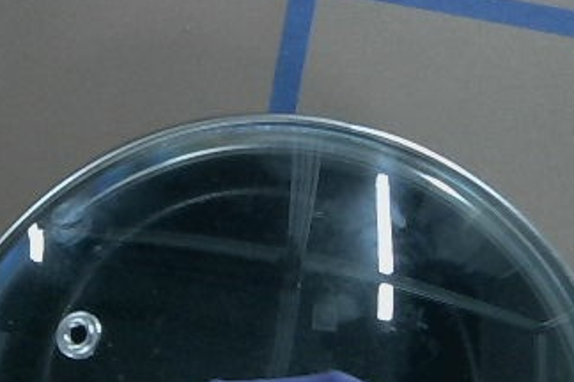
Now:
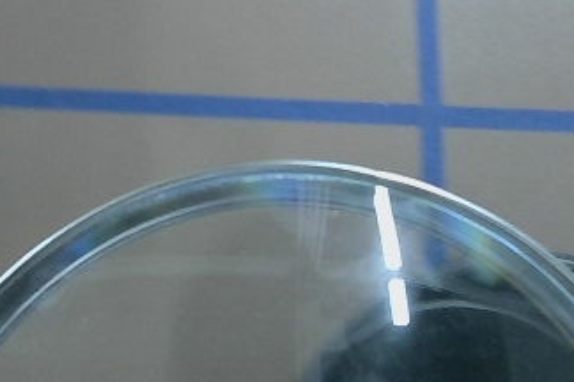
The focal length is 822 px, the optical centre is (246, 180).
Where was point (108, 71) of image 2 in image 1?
out of view
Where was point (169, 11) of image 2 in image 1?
out of view
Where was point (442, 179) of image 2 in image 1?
[304, 50]
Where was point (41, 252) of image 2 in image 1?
moved
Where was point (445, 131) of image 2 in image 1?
out of view
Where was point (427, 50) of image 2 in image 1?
out of view
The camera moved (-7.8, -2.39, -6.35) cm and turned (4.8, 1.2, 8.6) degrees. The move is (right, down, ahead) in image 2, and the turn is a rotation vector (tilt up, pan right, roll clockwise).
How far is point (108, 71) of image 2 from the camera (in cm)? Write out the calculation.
Match in image 1: out of view, so can't triangulate
Depth by eye ≈ 37.2 cm
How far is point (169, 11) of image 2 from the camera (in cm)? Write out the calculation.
Match in image 1: out of view, so can't triangulate
Depth by eye ≈ 37.8 cm
